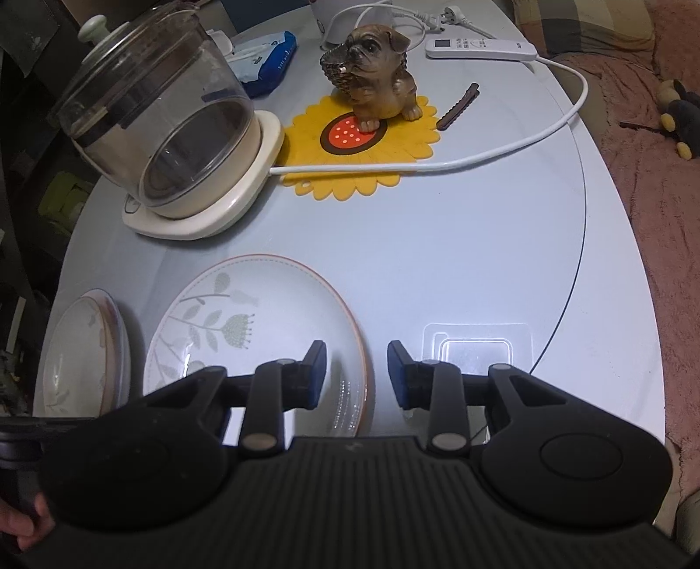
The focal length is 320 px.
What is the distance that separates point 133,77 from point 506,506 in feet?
0.918

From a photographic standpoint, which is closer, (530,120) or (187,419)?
(187,419)

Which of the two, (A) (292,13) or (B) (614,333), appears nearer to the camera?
(B) (614,333)

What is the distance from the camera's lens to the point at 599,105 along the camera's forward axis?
72.5 centimetres

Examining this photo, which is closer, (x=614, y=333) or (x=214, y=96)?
(x=614, y=333)

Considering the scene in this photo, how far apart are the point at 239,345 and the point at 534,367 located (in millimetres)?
203

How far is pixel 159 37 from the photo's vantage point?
156 mm

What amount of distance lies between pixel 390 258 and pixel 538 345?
12.7 cm

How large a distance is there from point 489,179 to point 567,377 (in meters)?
0.173

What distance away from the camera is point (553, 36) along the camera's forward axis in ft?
2.789

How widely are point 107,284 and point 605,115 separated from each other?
50.25 inches

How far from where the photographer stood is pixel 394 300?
232 millimetres

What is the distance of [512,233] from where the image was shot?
0.750 ft

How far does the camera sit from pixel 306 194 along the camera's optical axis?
11.84 inches

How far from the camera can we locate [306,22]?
56.7 cm

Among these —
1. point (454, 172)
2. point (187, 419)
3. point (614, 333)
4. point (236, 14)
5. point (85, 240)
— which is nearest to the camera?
point (187, 419)

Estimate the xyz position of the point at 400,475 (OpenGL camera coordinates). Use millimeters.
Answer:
(8, -35, -46)

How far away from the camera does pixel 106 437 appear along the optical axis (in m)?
0.046

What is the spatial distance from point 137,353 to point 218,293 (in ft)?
0.515

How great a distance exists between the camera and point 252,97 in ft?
1.401

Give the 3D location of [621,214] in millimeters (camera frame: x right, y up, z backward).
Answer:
(249, 50, -223)

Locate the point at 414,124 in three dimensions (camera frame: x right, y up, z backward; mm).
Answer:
(61, 146, -304)

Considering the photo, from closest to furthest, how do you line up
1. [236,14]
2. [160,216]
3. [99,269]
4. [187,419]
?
[187,419] → [160,216] → [99,269] → [236,14]
